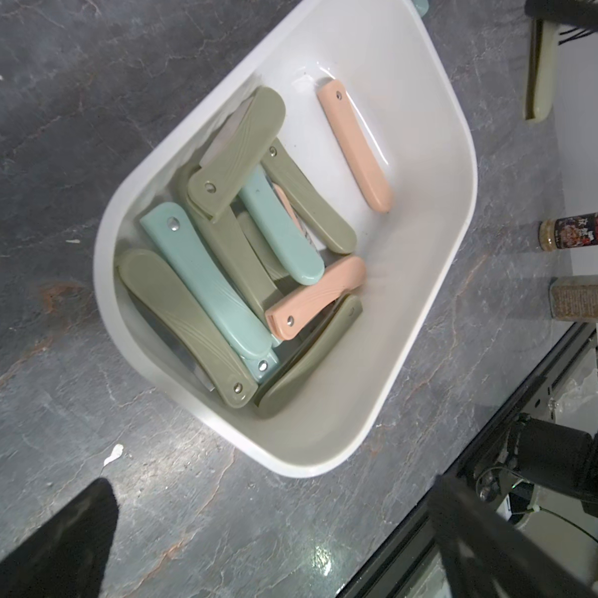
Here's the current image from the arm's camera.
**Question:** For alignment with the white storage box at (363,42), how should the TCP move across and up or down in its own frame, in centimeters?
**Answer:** right 6.1 cm and up 13.2 cm

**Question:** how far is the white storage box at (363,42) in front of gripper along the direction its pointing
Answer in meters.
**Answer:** 0.206 m

